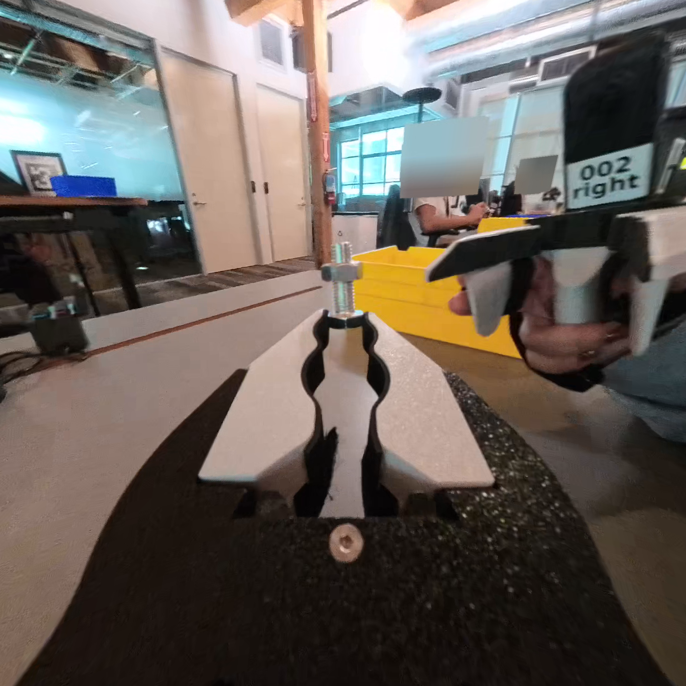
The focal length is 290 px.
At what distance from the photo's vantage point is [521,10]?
10.633 ft

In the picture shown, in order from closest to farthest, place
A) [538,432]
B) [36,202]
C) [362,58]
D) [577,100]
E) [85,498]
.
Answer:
[577,100] < [85,498] < [538,432] < [36,202] < [362,58]

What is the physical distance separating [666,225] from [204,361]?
394 mm

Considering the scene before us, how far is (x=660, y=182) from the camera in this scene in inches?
6.65

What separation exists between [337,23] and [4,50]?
12.398ft

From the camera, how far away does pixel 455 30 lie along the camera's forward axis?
11.737ft

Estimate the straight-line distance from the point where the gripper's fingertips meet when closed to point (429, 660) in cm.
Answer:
12.8

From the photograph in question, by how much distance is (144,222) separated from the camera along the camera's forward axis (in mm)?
3376

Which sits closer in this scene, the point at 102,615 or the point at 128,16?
the point at 102,615

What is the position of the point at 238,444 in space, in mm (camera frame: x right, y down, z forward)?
(-26, 25, 71)

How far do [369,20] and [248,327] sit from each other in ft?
17.915

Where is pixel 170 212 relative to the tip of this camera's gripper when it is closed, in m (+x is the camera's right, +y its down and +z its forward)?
(-2.135, -1.598, 3.404)

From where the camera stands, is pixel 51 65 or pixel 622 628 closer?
pixel 622 628

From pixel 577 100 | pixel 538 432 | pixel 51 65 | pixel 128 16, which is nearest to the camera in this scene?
pixel 577 100

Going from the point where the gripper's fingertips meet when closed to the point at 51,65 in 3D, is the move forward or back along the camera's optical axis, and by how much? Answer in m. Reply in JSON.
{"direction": "forward", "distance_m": 2.376}

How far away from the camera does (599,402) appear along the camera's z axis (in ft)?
0.927

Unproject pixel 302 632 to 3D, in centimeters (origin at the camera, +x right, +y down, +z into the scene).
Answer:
(-0.6, 4.0, 4.0)

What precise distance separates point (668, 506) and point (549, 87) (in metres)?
7.060

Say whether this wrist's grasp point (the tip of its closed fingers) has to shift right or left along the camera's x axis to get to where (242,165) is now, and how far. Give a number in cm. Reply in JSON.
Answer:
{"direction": "left", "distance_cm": 142.0}

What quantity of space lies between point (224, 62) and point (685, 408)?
16.666 feet

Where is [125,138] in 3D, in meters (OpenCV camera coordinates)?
(-2.286, -2.154, 3.026)

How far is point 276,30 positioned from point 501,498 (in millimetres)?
5783

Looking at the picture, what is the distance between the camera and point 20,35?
2.363 meters

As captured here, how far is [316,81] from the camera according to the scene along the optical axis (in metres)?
3.085

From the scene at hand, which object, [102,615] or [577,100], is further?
[577,100]

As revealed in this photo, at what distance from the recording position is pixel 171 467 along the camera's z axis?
0.214 ft

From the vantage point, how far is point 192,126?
11.295 feet
